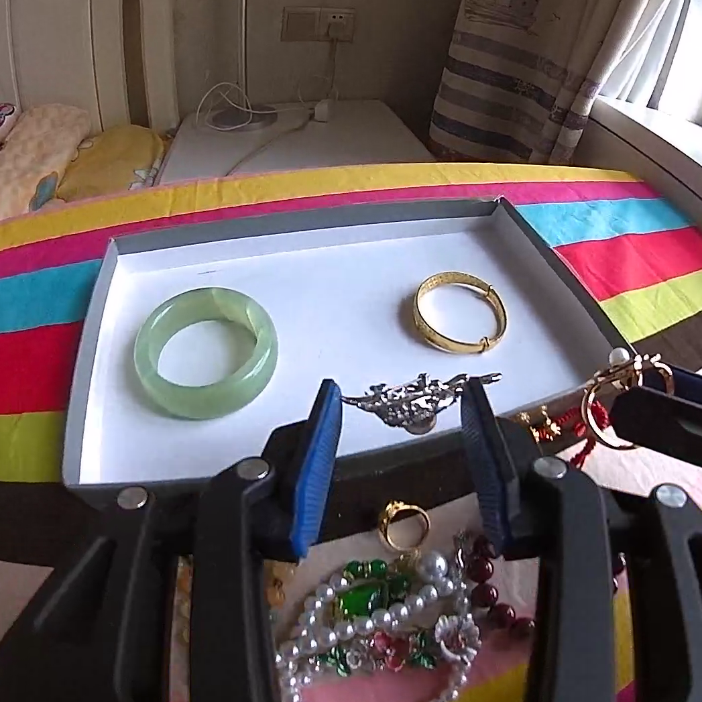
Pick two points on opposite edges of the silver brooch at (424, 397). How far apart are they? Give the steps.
Actual span ≈ 2.0 cm
Endpoints: (419, 375), (431, 429)
Span in the image = √((431 − 419)² + (429 − 375)²) = 55 px
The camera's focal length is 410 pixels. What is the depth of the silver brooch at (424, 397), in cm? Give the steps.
Distance = focal length × actual span / span in the image = 410 × 2.0 / 55 = 14.9 cm
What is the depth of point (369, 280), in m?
0.267
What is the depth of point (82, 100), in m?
0.688
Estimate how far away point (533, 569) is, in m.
0.146
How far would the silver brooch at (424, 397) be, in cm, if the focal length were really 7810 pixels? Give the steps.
Distance = focal length × actual span / span in the image = 7810 × 2.0 / 55 = 284.0 cm
